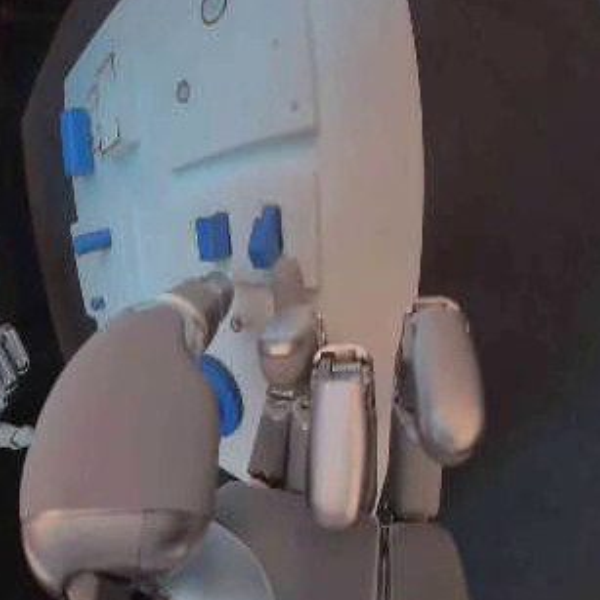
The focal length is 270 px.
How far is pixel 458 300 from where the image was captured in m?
0.124

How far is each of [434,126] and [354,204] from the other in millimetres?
50

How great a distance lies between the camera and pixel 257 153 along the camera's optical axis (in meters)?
0.144

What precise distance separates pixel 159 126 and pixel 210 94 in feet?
0.179

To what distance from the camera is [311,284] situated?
14.4 centimetres

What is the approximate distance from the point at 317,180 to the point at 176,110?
10.8 centimetres

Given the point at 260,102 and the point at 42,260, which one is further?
the point at 42,260

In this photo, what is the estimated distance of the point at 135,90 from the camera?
16.4 cm

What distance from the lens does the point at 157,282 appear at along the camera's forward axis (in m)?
0.203

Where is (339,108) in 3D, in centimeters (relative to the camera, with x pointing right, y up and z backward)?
(2.3, 7.7, -12.2)

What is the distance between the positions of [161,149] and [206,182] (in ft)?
0.170

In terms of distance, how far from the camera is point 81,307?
0.322 meters

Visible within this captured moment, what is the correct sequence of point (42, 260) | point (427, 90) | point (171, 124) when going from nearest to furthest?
1. point (427, 90)
2. point (171, 124)
3. point (42, 260)

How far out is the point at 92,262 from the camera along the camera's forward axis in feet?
0.779

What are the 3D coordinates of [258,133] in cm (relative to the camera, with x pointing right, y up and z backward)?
(-1.9, 7.3, -13.4)

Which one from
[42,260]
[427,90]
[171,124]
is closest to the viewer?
[427,90]

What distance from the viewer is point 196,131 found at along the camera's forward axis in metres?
0.149

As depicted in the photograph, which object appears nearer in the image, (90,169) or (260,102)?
(260,102)

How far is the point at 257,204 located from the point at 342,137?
55 mm

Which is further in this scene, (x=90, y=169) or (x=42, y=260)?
(x=42, y=260)

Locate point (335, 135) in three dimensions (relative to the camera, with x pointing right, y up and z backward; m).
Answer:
(0.020, 0.066, -0.126)

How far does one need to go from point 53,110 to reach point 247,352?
0.435m

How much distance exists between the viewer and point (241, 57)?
12.6 centimetres
